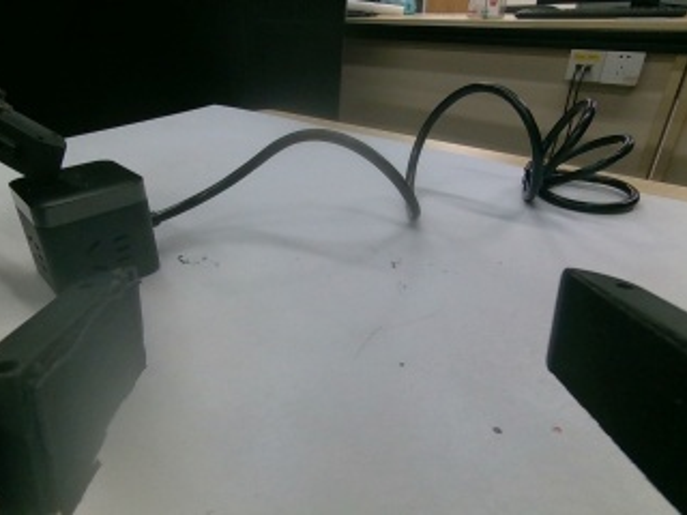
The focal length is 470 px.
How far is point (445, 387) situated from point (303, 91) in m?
1.072

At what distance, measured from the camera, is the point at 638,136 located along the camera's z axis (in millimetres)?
1288

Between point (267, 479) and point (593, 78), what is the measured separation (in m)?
1.403

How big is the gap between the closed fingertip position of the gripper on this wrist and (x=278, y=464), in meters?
0.083

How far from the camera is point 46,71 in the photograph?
730 mm

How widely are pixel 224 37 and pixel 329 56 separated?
337 millimetres

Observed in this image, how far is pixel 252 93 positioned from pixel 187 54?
174 mm

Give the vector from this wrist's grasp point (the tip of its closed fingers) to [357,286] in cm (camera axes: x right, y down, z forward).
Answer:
(0.8, 0.9, 14.4)

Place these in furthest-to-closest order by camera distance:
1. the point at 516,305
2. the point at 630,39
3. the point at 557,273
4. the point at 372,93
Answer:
1. the point at 372,93
2. the point at 630,39
3. the point at 557,273
4. the point at 516,305

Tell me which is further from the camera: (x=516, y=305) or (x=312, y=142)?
(x=312, y=142)

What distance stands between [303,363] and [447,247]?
135 millimetres

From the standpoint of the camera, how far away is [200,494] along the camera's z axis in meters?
0.148

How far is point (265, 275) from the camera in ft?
0.873

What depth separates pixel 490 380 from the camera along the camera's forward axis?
19.7cm

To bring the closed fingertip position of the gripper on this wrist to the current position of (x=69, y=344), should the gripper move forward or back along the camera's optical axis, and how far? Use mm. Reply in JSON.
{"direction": "back", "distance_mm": 50}

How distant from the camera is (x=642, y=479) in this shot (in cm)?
15.9

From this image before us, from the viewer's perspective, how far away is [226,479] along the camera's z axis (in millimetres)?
154

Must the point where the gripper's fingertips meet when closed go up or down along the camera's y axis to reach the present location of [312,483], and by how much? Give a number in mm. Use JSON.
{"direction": "down", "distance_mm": 68}

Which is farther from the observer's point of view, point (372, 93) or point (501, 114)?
point (372, 93)

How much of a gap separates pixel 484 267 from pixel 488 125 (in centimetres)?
133.5

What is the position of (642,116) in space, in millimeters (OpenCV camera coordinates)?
(767, -362, 1262)

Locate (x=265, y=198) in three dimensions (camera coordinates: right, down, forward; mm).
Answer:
(-62, -47, 366)

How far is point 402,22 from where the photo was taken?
145.4cm

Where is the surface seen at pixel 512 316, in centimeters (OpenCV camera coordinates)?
(8.2, 2.9, 23.6)

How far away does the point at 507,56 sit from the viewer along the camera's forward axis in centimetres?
136.7

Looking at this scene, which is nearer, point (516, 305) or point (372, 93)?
point (516, 305)

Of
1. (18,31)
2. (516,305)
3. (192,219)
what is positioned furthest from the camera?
(18,31)
